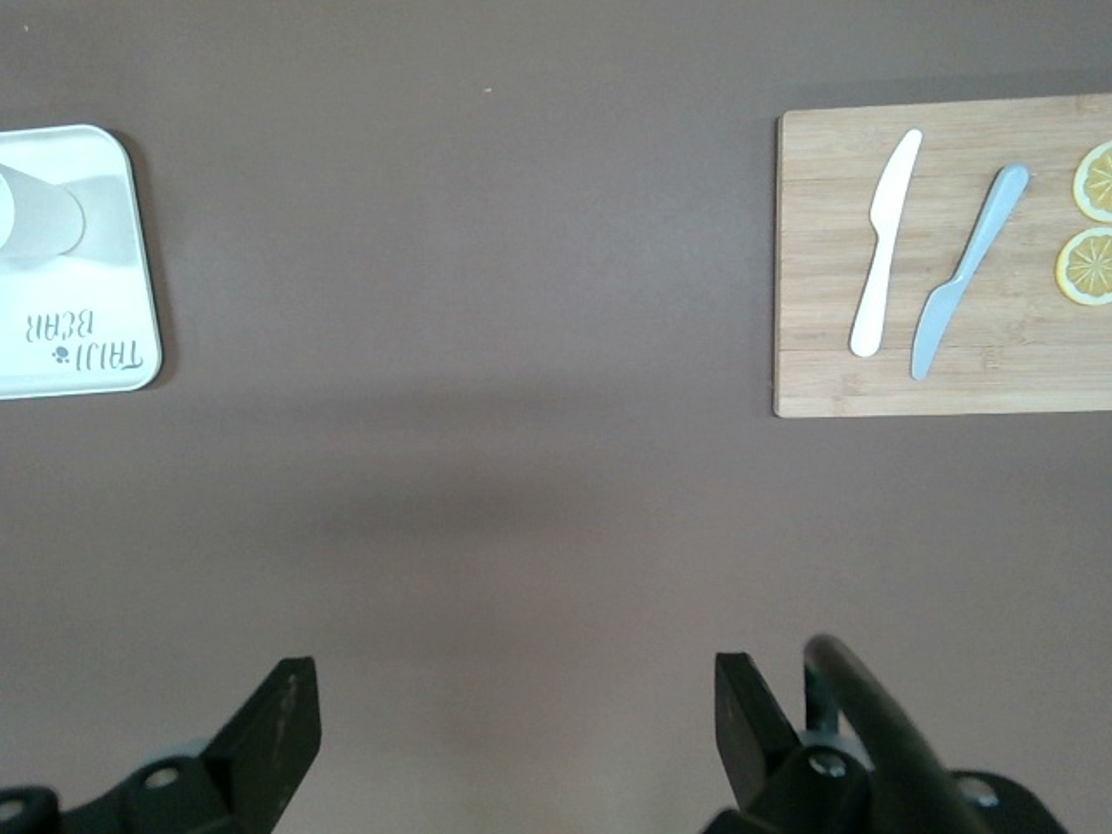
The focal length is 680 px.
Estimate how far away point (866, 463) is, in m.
0.562
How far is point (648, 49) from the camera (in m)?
0.521
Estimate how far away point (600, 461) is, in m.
0.576
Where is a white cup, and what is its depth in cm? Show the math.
Position in the image: (40, 212)
Edge pixels: (42, 181), (42, 256)
Apparent size = 256 − 181 = 75 px
True size ≈ 5.8 cm
Depth = focal length × true size ÷ apparent size = 680 × 5.8 ÷ 75 = 52.6 cm
